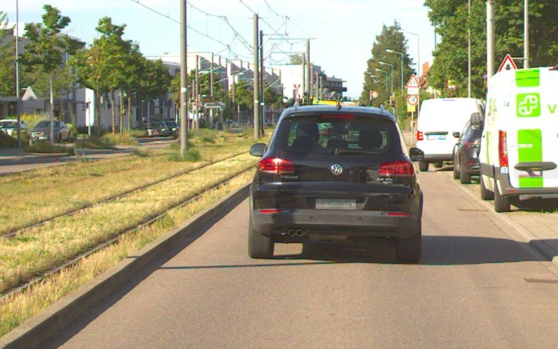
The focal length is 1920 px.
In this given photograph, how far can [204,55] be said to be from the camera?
202ft

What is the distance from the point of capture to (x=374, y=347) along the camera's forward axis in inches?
503

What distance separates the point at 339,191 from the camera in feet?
63.0

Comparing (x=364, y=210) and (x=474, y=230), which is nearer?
(x=364, y=210)

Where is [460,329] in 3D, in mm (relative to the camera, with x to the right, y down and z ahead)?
(1333, 1129, 14065)

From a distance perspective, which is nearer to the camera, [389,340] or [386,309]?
[389,340]

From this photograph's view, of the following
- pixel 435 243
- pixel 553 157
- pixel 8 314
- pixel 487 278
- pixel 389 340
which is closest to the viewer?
pixel 389 340

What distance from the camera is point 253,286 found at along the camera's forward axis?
1717 cm

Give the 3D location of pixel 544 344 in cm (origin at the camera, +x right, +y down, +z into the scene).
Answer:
(185, 117, 1328)

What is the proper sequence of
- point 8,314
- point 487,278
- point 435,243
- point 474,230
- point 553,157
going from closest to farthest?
point 8,314 → point 487,278 → point 435,243 → point 474,230 → point 553,157

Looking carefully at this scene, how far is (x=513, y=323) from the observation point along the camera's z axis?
1452cm

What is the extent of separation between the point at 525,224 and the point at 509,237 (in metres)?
2.85

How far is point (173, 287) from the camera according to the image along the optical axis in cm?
1684

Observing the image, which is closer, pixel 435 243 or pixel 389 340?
pixel 389 340

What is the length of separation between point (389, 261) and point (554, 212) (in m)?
9.18

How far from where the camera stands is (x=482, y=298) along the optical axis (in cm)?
1657

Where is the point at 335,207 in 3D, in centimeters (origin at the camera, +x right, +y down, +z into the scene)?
(57, 33, 1949)

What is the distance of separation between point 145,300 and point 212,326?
1.87 m

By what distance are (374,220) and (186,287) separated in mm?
3051

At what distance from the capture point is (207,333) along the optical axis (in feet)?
44.3

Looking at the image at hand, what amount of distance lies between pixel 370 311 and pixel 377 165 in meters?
4.28

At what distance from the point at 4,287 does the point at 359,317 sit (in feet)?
11.7

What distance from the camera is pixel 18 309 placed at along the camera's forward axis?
1483cm
